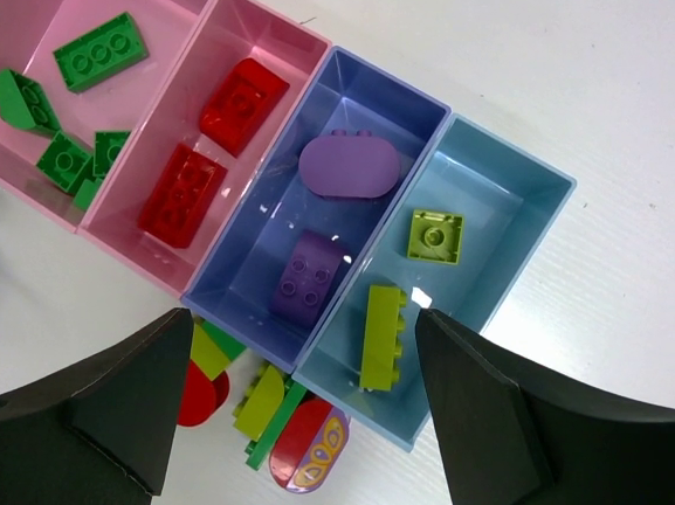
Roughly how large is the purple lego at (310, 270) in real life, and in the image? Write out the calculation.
True size ≈ 6.0 cm
Edges: (289, 321), (325, 237)
Apparent size = √((325 − 289)² + (321 − 237)²) = 91 px
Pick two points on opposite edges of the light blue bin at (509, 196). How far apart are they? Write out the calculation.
True size ≈ 16.6 cm
Edges: (349, 413), (514, 148)
Apparent size = √((514 − 349)² + (413 − 148)²) = 312 px
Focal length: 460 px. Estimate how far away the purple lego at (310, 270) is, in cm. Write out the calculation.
Distance = focal length × true size / apparent size = 460 × 6.0 / 91 = 30.3 cm
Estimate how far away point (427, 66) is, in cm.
31.6
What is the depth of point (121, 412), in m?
0.093
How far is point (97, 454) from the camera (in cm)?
8.3
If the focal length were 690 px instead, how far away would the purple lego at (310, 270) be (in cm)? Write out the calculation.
Distance = focal length × true size / apparent size = 690 × 6.0 / 91 = 45.5 cm
